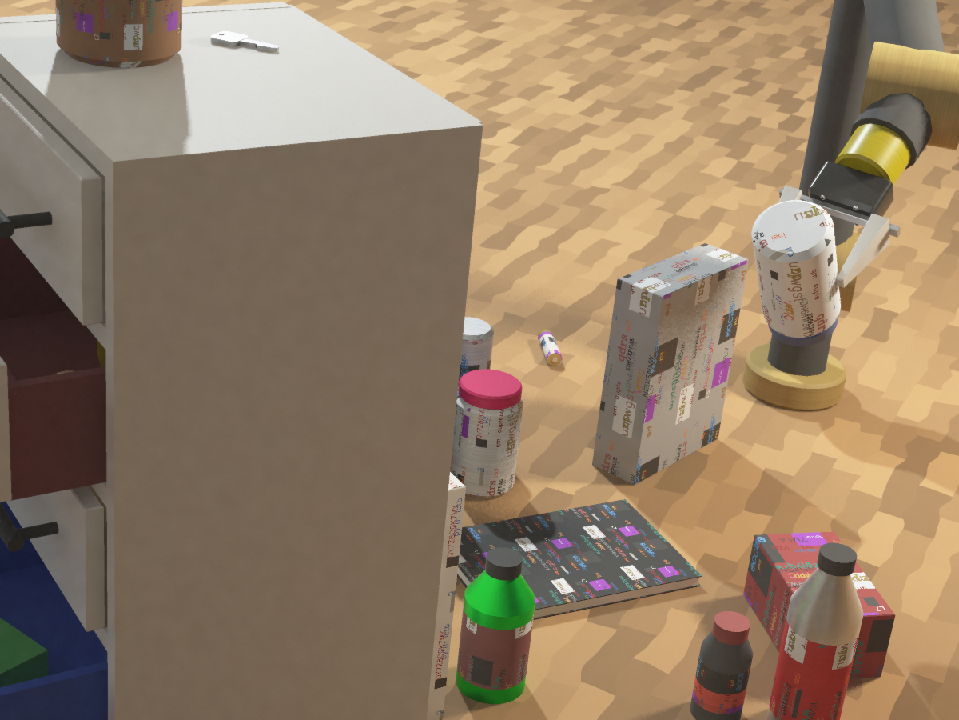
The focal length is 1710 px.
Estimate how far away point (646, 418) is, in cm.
176.5
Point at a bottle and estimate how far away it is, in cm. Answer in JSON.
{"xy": [818, 641], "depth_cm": 138.2}
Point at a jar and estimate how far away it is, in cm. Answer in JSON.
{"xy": [487, 432], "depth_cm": 170.5}
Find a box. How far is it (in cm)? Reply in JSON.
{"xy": [668, 361], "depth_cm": 175.8}
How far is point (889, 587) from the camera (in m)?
1.66
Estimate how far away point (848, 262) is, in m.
1.57
